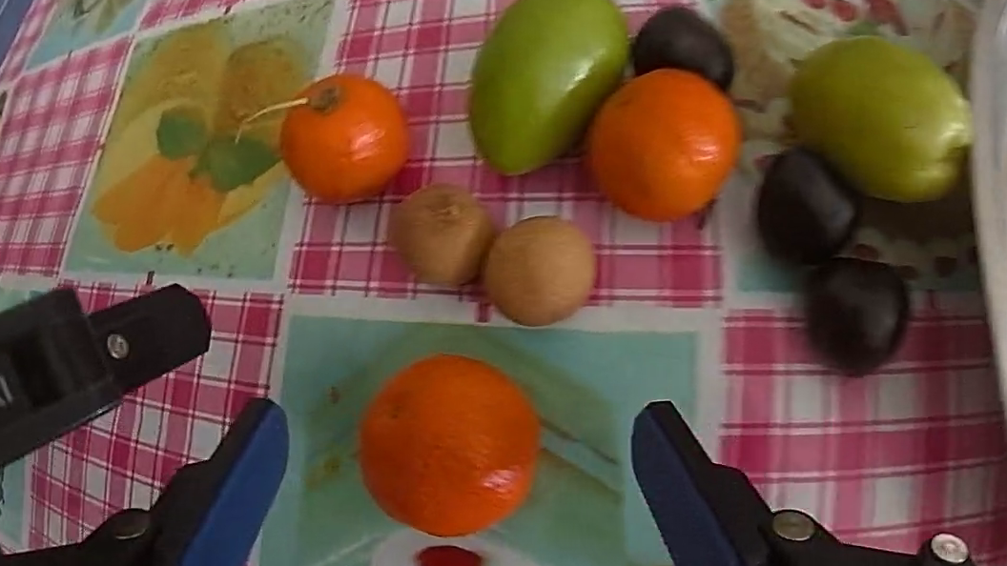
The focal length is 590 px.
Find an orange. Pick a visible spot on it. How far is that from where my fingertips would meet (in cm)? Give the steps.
Where the fingertips would meet: pixel (458, 410), depth ≈ 12.9 cm
Orange: pixel (451, 432), depth ≈ 11.5 cm
Forward = object depth - fingertip depth = 11.5 - 12.9 = -1.4 cm
Right of the fingertips ≈ -0.2 cm
Down from the fingertips ≈ 0.1 cm
Total distance = √(forward² + right² + down²) = √((-1.4)² + (-0.2)² + 0.1²) = 1.4 cm
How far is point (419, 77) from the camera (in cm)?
18.5
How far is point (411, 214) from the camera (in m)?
0.144
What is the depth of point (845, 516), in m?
0.108
